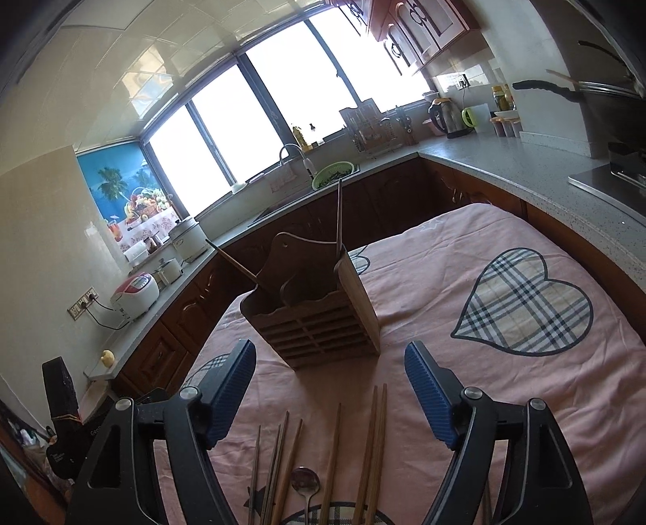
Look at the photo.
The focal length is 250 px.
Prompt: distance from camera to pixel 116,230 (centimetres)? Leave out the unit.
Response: 144

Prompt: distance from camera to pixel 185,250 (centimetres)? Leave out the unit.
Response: 167

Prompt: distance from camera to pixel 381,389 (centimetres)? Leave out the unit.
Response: 27

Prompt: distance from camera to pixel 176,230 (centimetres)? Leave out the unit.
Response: 161

